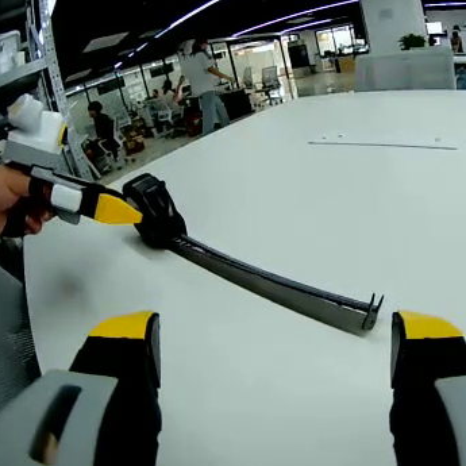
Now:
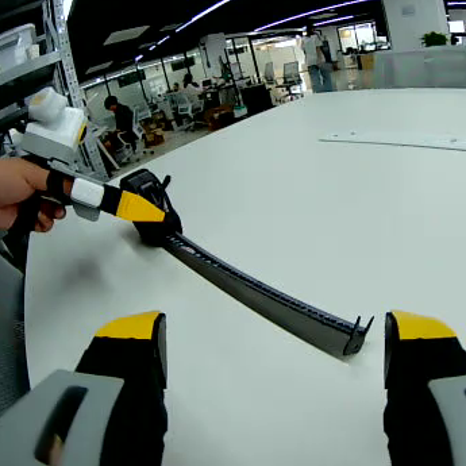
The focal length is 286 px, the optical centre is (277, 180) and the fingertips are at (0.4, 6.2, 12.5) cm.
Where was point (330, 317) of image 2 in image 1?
[345, 299]
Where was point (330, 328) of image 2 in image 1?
[346, 309]
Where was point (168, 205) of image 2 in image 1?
[172, 208]
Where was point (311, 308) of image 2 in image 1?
[325, 293]
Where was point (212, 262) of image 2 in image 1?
[224, 260]
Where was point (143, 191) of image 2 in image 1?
[149, 194]
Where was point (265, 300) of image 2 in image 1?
[280, 290]
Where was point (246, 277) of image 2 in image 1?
[258, 271]
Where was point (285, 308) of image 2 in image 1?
[301, 295]
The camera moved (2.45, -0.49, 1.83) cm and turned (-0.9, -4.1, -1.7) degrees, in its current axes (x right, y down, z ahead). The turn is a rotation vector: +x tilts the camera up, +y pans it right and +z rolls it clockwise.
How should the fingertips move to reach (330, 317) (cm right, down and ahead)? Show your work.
Match in image 1: (345, 299)
Lens distortion: large, but it mostly cancels out here
Corrected for the turn = (345, 299) rotated by (0.9, 4.1, 1.7) degrees = (363, 298)
Disparity in x = 363 − 330 = 33 px
Pixels from centre = 363 − 277 = 86 px
Depth = (focal length × move right − pixels from centre × move ahead) ÷ disparity = (286 × 2.45 − 86 × 1.83) ÷ 33 = (700.7 − 157.38) ÷ 33 = 543.32 ÷ 33 = 16.5 cm
Right of the camera ≈ 3.3 cm
Down from the camera ≈ 8.7 cm
Offset = (right, down, depth) − fingertips = (3.3, 8.7, 16.5) − (0.4, 6.2, 12.5) = (2.9, 2.5, 4.0) cm
Between the fingers? no
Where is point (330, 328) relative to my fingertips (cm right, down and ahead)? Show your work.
Match in image 1: (346, 309)
Lens distortion: large, but it mostly cancels out here
Corrected for the turn = (346, 309) rotated by (0.9, 4.1, 1.7) degrees = (364, 308)
Disparity in x = 364 − 330 = 34 px
Pixels from centre = 364 − 277 = 87 px
Depth = (focal length × move right − pixels from centre × move ahead) ÷ disparity = (286 × 2.45 − 87 × 1.83) ÷ 34 = (700.7 − 159.21) ÷ 34 = 541.49 ÷ 34 = 15.9 cm
Right of the camera ≈ 3.3 cm
Down from the camera ≈ 9.2 cm
Offset = (right, down, depth) − fingertips = (3.3, 9.2, 15.9) − (0.4, 6.2, 12.5) = (2.9, 3.0, 3.4) cm
Between the fingers? no
